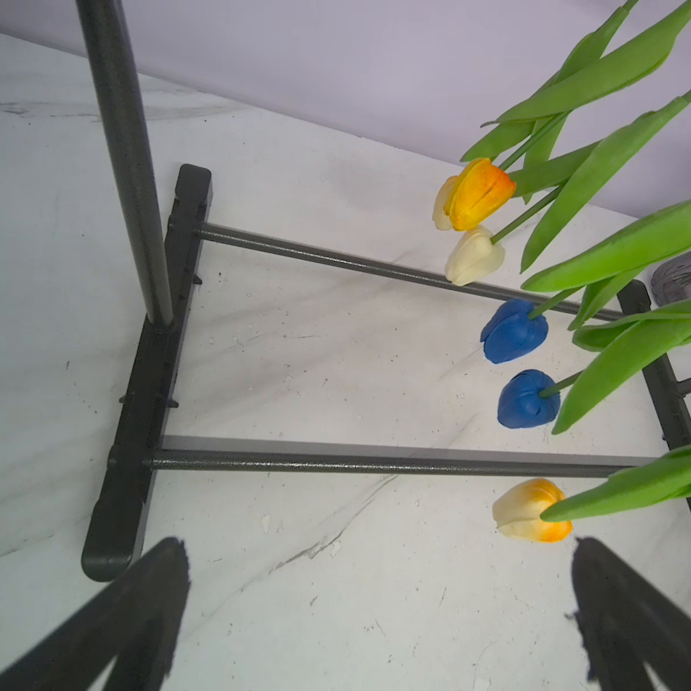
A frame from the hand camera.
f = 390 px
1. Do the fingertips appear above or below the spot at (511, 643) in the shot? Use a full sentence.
The fingertips appear above the spot at (511, 643) in the shot.
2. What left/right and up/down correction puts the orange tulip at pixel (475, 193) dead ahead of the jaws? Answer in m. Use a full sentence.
Relative to where the gripper currently aims, the orange tulip at pixel (475, 193) lies 0.057 m right and 0.056 m up.
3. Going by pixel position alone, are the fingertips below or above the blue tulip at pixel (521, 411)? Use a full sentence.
In the picture, the fingertips are below the blue tulip at pixel (521, 411).
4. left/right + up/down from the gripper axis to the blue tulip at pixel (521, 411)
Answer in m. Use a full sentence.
To center the blue tulip at pixel (521, 411) on the tool axis, the gripper moves 0.089 m right and 0.063 m down.
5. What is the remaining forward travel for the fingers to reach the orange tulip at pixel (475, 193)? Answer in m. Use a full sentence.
The forward offset of the orange tulip at pixel (475, 193) from the gripper's fingertips along the approach axis is 0.190 m.
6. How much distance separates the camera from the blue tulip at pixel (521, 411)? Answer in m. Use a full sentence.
In camera coordinates, the blue tulip at pixel (521, 411) has a depth of 0.251 m.
